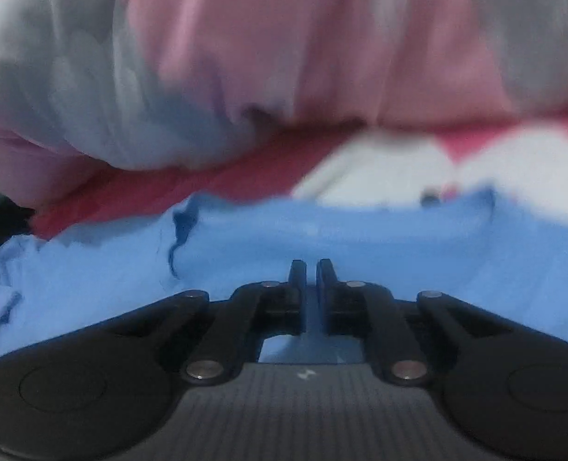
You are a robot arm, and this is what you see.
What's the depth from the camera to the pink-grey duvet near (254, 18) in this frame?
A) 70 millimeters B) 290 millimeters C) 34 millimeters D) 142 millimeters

D)

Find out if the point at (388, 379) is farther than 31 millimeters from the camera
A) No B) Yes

B)

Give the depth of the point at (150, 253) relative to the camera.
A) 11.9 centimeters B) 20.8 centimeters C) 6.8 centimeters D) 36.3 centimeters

B)

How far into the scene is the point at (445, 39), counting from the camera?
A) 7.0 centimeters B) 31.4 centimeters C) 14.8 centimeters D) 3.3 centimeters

C)

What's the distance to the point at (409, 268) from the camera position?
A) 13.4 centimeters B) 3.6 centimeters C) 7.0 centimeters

A)

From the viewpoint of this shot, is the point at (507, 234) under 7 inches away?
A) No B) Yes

B)

